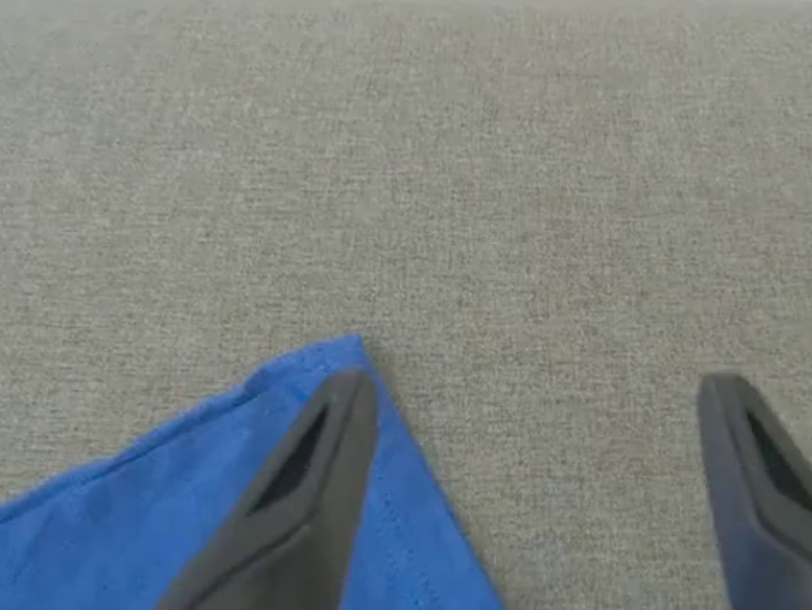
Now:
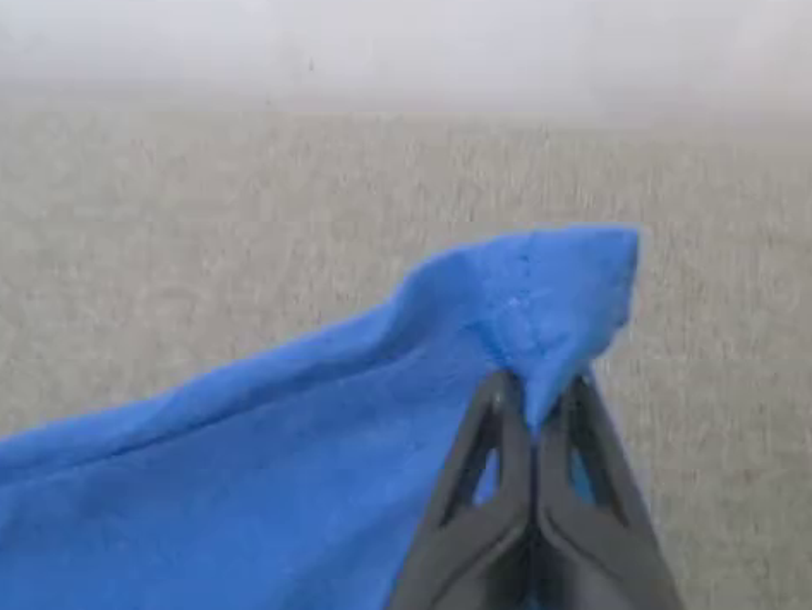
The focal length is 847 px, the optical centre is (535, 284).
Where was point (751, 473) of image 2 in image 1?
[527, 236]
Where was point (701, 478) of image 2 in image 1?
[488, 242]
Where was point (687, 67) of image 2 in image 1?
out of view
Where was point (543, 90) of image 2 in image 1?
out of view
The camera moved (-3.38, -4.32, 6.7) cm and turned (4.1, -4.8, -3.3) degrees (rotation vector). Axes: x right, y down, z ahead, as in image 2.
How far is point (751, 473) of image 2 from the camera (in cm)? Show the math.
Same point in image 1: (527, 236)
Lens distortion: small
Without the rotation = (527, 236) rotated by (-4.1, 4.8, 3.3) degrees = (599, 298)
Shift in y = 298 - 473 = -175 px
Pixels from centre = 298 - 284 = 14 px
Depth = (focal length * move down - pixels from centre * move ahead) / shift = (847 * (-4.32) - 14 * 6.7) / (-175) = (-3659.04 - 93.8) / (-175) = -3752.84 / (-175) = 21.4 cm
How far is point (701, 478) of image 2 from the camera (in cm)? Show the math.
Same point in image 1: (488, 242)
Lens distortion: small
Without the rotation = (488, 242) rotated by (-4.1, 4.8, 3.3) degrees = (560, 302)
Shift in y = 302 - 478 = -176 px
Pixels from centre = 302 - 284 = 18 px
Depth = (focal length * move down - pixels from centre * move ahead) / shift = (847 * (-4.32) - 18 * 6.7) / (-176) = (-3659.04 - 120.6) / (-176) = -3779.64 / (-176) = 21.5 cm
